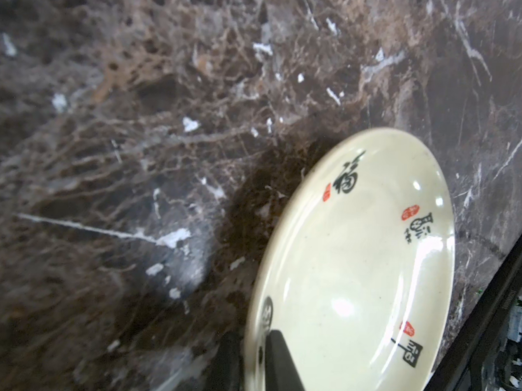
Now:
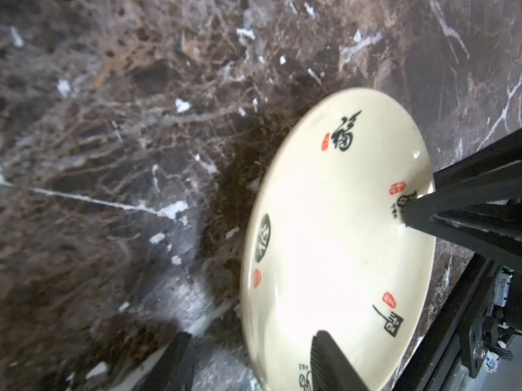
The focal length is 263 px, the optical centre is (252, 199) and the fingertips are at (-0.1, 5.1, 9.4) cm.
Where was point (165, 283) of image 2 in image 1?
[161, 318]
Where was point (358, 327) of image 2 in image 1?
[375, 362]
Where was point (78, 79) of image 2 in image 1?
[76, 93]
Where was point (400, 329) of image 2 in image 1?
[419, 358]
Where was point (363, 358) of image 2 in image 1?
out of view
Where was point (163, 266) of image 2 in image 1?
[159, 300]
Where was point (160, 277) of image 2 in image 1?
[155, 312]
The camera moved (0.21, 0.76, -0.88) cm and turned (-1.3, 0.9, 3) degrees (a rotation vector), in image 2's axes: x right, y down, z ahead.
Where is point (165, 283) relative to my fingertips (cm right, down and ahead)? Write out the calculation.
Match in image 1: (161, 318)
Lens distortion: small
With the camera's turn undone = (161, 318) rotated by (1.3, -0.9, -3) degrees = (163, 316)
Disparity in y = 316 - 283 = 33 px
Pixels from centre = 316 - 199 = 117 px
Depth = (focal length · move down - pixels from centre · move ahead) / disparity = (263 · 0.76 - 117 · (-0.88)) / 33 = (199.88 - (-102.96)) / 33 = 302.84 / 33 = 9.2 cm
Right of the camera = (x - centre x) · depth / focal length = (165 - 252) · 9.2 / 263 = -3.0 cm
Down from the camera = (y - centre y) · depth / focal length = (283 - 199) · 9.2 / 263 = 2.9 cm
Offset = (right, down, depth) - fingertips = (-3.0, 2.9, 9.2) - (-0.1, 5.1, 9.4) = (-2.9, -2.2, -0.2) cm
Between the fingers? no
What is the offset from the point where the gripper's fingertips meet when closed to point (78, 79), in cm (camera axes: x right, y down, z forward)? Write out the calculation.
Match in image 1: (76, 93)
Lens distortion: small
With the camera's turn undone = (76, 93) rotated by (1.3, -0.9, -3) degrees = (63, 94)
Disparity in x = 63 - 78 = -15 px
Pixels from centre = 63 - 252 = -189 px
Depth = (focal length · move right - pixels from centre · move ahead) / disparity = (263 · 0.21 - (-189) · (-0.88)) / (-15) = (55.23 - 166.32) / (-15) = -111.09 / (-15) = 7.4 cm
Right of the camera ≈ -4.9 cm
Down from the camera ≈ -3.2 cm
Offset = (right, down, depth) - fingertips = (-4.9, -3.2, 7.4) - (-0.1, 5.1, 9.4) = (-4.8, -8.3, -2.0) cm
Between the fingers? no
